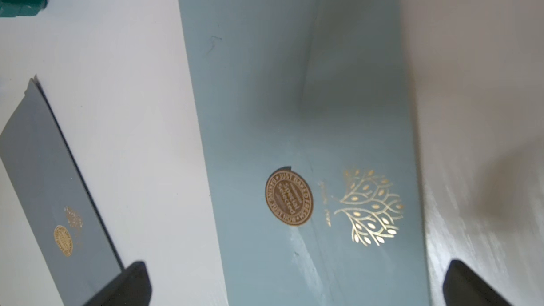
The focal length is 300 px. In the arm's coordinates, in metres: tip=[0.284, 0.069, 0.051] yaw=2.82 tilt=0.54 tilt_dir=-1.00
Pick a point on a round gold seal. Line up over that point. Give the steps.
Round gold seal: pixel (287, 189)
Going straight down, the gripper lands at: (338, 216)
Error right in the image ≈ -0.026 m
Error up in the image ≈ 0.007 m
Image right, in the arm's axes = (cos(yaw), sin(yaw)) = (cos(2.82), sin(2.82)) = (-0.949, 0.316)
Image up, in the arm's axes = (-sin(yaw), cos(yaw)) = (-0.316, -0.949)
Move = error right × image right + error up × image up = -0.026 × (-0.949, 0.316) + 0.007 × (-0.316, -0.949) = (0.022, -0.015) m
Target = tip + move = (0.284, 0.069) + (0.022, -0.015) = (0.306, 0.054) m
Distance to move = √(0.022² + (-0.015)²) = 0.027 m
Already lined up (within 0.02 m)? 0.027 ≥ 0.02, so no
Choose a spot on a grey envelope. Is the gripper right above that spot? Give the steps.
Grey envelope: pixel (83, 261)
Going straight down, the gripper lands at: (338, 216)
Error right in the image ≈ -0.214 m
Error up in the image ≈ -0.085 m
Image right, in the arm's axes = (cos(yaw), sin(yaw)) = (cos(2.82), sin(2.82)) = (-0.949, 0.316)
Image up, in the arm's axes = (-sin(yaw), cos(yaw)) = (-0.316, -0.949)
Move = error right × image right + error up × image up = -0.214 × (-0.949, 0.316) + (-0.085) × (-0.316, -0.949) = (0.230, 0.013) m
Target = tip + move = (0.284, 0.069) + (0.230, 0.013) = (0.514, 0.082) m
Distance to move = √(0.230² + 0.013²) = 0.230 m
Lined up (within 0.02 m)? 0.230 ≥ 0.02, so no
